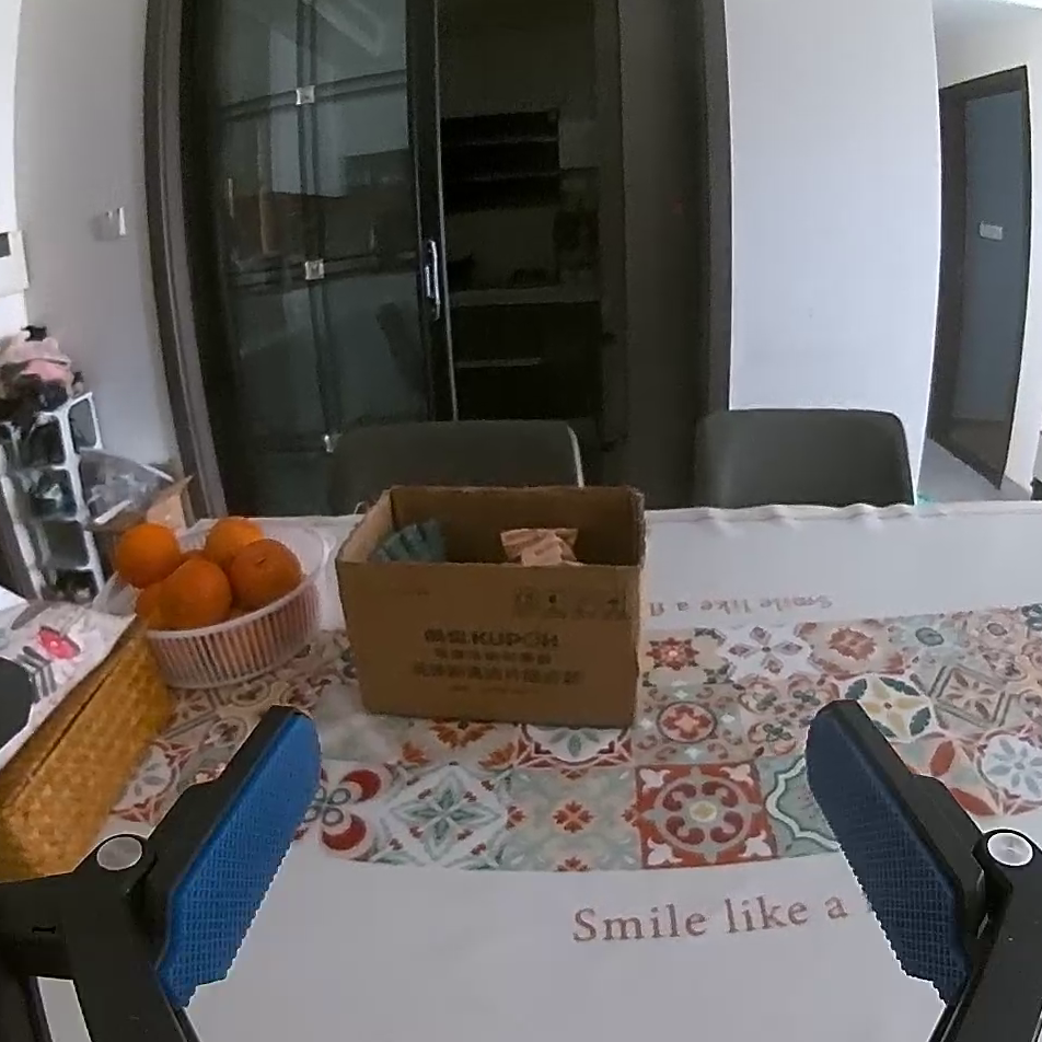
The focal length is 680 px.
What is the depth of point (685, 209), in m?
1.70
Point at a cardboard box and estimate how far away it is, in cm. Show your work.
Pixel: (497, 636)
Edges: (339, 596), (641, 609)
Size in the image = √((641 - 339)² + (609 - 596)²) = 302 px
Real size ≈ 22.9 cm
Depth = focal length × real size / size in the image = 680 × 22.9 / 302 = 51.6 cm
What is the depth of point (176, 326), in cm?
163.1
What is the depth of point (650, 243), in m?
1.75
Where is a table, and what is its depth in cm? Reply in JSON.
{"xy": [508, 1030], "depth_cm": 29.4}
